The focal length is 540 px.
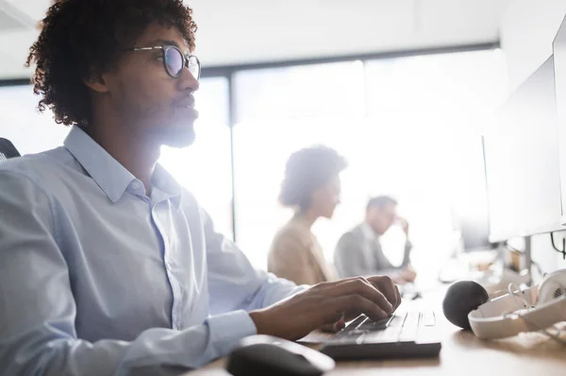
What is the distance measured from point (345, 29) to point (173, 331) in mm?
4141

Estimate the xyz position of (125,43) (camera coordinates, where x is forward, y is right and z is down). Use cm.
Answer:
(140, -40, -37)

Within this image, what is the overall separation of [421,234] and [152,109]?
3905 mm

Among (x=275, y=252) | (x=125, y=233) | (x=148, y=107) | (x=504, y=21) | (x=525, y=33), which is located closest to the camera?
(x=125, y=233)

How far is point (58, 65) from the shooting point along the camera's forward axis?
1484 millimetres

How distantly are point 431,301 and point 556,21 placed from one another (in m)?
1.87

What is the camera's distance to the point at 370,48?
5.04 meters

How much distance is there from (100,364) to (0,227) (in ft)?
0.92

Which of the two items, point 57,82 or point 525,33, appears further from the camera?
point 525,33

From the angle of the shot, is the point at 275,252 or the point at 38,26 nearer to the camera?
the point at 38,26

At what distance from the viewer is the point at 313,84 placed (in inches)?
206

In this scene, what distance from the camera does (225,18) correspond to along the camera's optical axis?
4316mm

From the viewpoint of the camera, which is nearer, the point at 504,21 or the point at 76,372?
the point at 76,372

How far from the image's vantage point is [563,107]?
113 cm

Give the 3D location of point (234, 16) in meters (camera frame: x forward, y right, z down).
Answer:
(4.29, -0.38, -1.35)

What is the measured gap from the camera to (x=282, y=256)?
2812mm

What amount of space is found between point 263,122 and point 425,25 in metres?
1.72

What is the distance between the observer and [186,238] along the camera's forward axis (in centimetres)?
131

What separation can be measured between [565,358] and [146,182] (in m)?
0.98

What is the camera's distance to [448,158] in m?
4.96

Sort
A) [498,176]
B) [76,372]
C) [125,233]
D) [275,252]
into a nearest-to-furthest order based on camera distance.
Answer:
1. [76,372]
2. [125,233]
3. [498,176]
4. [275,252]

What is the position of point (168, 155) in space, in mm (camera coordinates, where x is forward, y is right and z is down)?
(5105, -1074, -305)

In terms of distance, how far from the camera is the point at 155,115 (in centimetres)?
134
